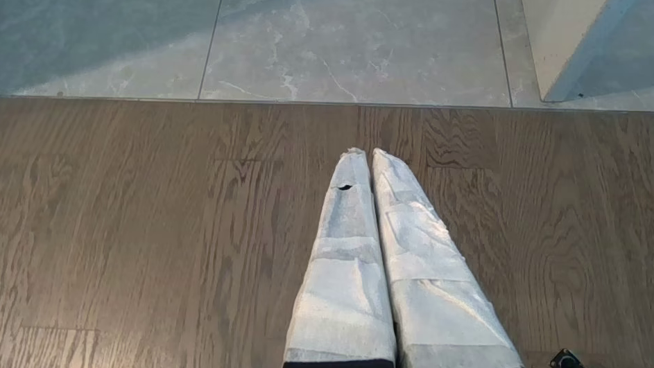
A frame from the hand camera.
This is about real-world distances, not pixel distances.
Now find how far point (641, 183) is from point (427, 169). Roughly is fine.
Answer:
38 centimetres
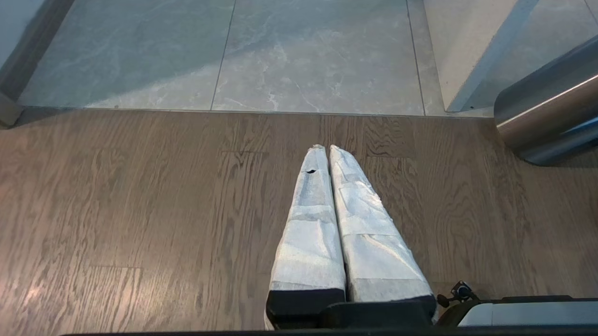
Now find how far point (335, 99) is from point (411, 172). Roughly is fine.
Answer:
31 centimetres
